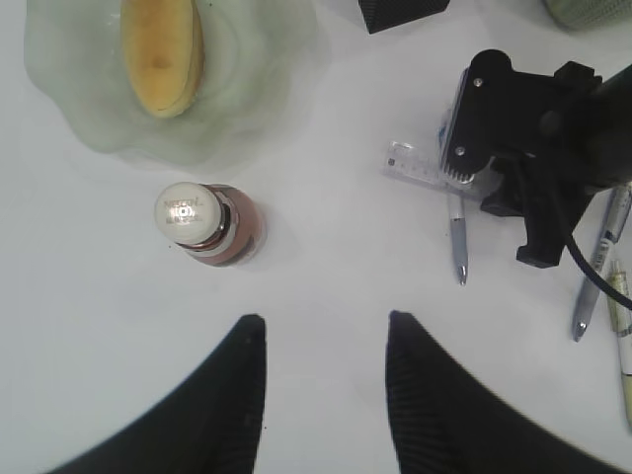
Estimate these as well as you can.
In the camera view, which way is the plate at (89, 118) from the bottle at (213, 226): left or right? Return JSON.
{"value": "left"}
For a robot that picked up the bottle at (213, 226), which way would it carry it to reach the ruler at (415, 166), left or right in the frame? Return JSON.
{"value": "right"}
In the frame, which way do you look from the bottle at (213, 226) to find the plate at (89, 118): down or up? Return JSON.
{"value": "up"}
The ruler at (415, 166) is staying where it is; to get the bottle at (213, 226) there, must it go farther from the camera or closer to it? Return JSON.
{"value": "farther"}
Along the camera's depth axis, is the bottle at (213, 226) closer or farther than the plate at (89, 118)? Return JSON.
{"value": "closer"}
